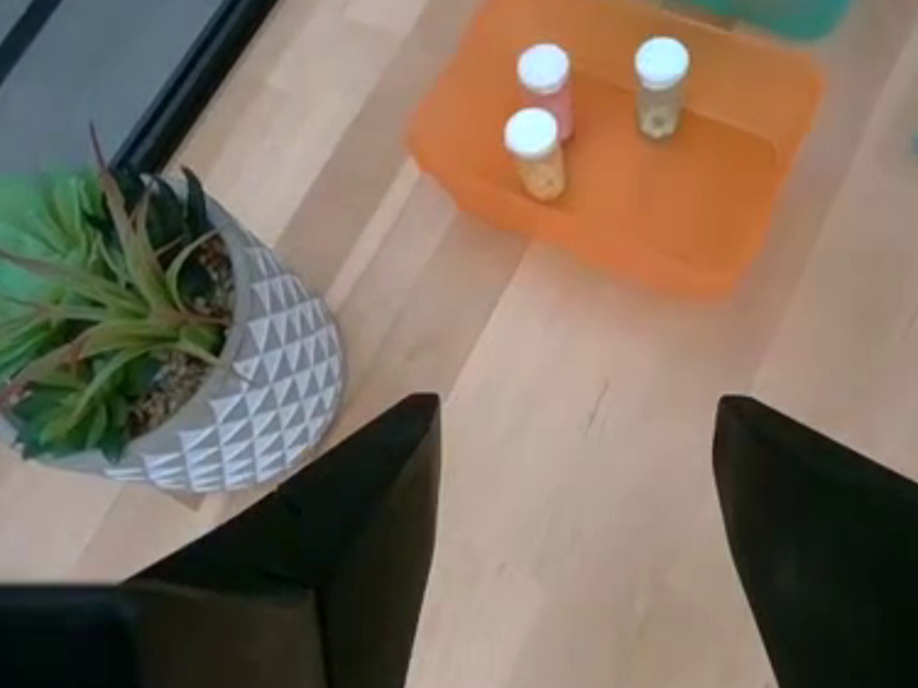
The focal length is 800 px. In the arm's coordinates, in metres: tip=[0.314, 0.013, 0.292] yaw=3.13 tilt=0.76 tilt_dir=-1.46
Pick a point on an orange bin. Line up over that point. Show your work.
Orange bin: at (694, 226)
Where the gripper would land: (598, 586)
Error right in the image ~ 0.062 m
Error up in the image ~ 0.188 m
Image right, in the arm's axes = (cos(yaw), sin(yaw)) = (cos(3.13), sin(3.13)) = (-1.000, 0.012)
Image up, in the arm's axes = (-sin(yaw), cos(yaw)) = (-0.012, -1.000)
Move = error right * image right + error up * image up = 0.062 * (-1.000, 0.012) + 0.188 * (-0.012, -1.000) = (-0.064, -0.187) m
New position = tip + move = (0.314, 0.013) + (-0.064, -0.187) = (0.250, -0.174) m
Length of the move = sqrt((-0.064)**2 + (-0.187)**2) = 0.198 m
Already lined up (within 0.02 m)? 0.198 >= 0.02, so no
